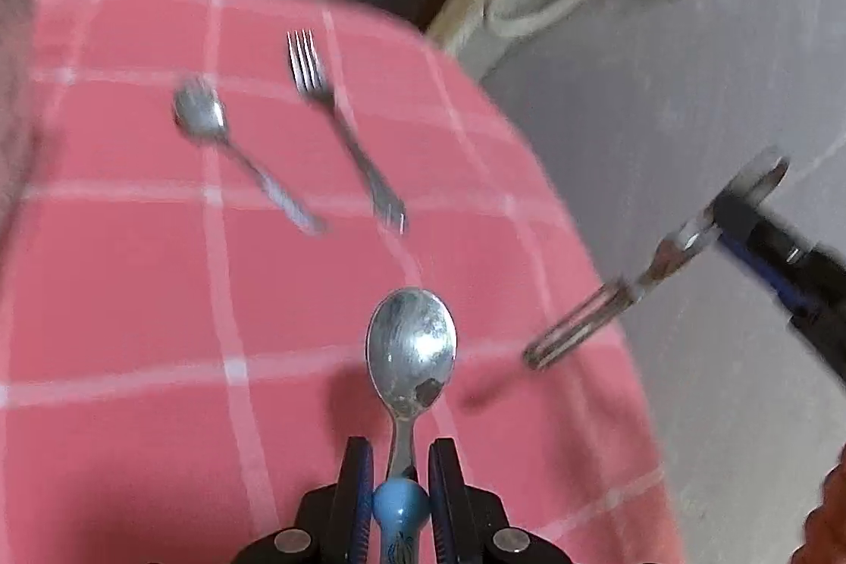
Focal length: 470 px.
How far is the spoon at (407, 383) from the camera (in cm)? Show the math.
Actual span ≈ 2.2 cm
Edge pixels: (373, 383), (446, 383)
Apparent span = 446 - 373 = 73 px
Depth = focal length × actual span / apparent span = 470 × 2.2 / 73 = 14.2 cm
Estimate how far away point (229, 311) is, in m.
0.197
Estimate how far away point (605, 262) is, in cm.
74.5
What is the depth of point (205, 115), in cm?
23.2
